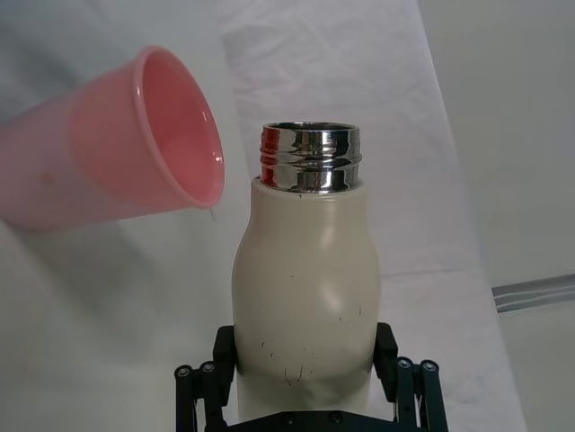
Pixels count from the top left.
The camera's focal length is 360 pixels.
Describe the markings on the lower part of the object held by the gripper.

small dark scratches or scuffs

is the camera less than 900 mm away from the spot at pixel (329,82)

yes

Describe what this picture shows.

A black gripper holds an open cream-colored bottle with a shiny metal neck while a pink cup is tilted beside it above a pale surface.

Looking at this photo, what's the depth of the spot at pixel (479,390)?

516 mm

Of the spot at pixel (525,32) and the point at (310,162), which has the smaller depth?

the point at (310,162)

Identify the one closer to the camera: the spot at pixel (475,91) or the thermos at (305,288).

the thermos at (305,288)

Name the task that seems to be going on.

pouring from a cup into a bottle

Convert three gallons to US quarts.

12 quarts

